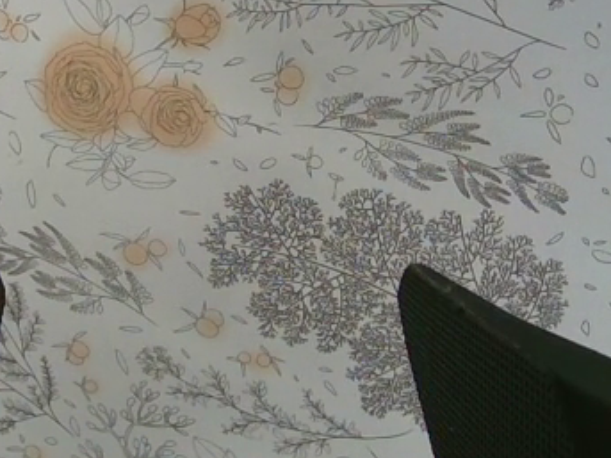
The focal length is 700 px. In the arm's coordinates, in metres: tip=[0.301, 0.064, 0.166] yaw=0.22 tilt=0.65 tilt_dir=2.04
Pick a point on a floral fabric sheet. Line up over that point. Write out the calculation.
Floral fabric sheet: at (198, 43)
Where the gripper would land: (273, 148)
Gap right in the picture ≈ -0.031 m
Gap up in the picture ≈ 0.043 m
Picture right, in the arm's axes = (cos(yaw), sin(yaw)) = (cos(0.22), sin(0.22)) = (0.976, 0.218)
Picture up, in the arm's axes = (-sin(yaw), cos(yaw)) = (-0.218, 0.976)
Move = gap right × picture right + gap up × picture up = -0.031 × (0.976, 0.218) + 0.043 × (-0.218, 0.976) = (-0.040, 0.035) m
Goal = tip + move = (0.301, 0.064) + (-0.040, 0.035) = (0.261, 0.099) m
Distance to move = √((-0.040)² + 0.035²) = 0.053 m
Already lined up (within 0.02 m)? 0.053 ≥ 0.02, so no
